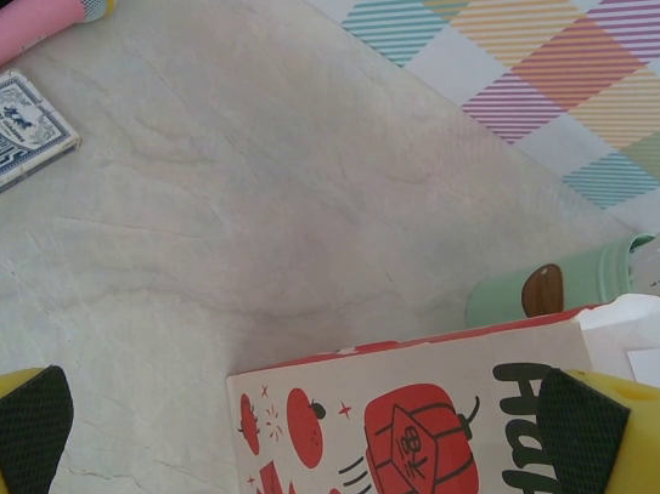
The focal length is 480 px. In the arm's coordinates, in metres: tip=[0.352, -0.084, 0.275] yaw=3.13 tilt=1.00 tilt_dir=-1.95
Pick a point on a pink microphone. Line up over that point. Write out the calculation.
Pink microphone: pixel (16, 26)
Spot straight below the gripper: (104, 427)
Offset right in the picture ~ -0.103 m
Offset up in the picture ~ 0.251 m
Picture right, in the arm's axes = (cos(yaw), sin(yaw)) = (cos(3.13), sin(3.13)) = (-1.000, 0.012)
Picture up, in the arm's axes = (-sin(yaw), cos(yaw)) = (-0.012, -1.000)
Move = offset right * picture right + offset up * picture up = -0.103 * (-1.000, 0.012) + 0.251 * (-0.012, -1.000) = (0.100, -0.252) m
New position = tip + move = (0.352, -0.084) + (0.100, -0.252) = (0.452, -0.336) m
Distance to move = sqrt(0.100**2 + (-0.252)**2) = 0.271 m
Lined up before moving (within 0.02 m)? 0.271 >= 0.02, so no
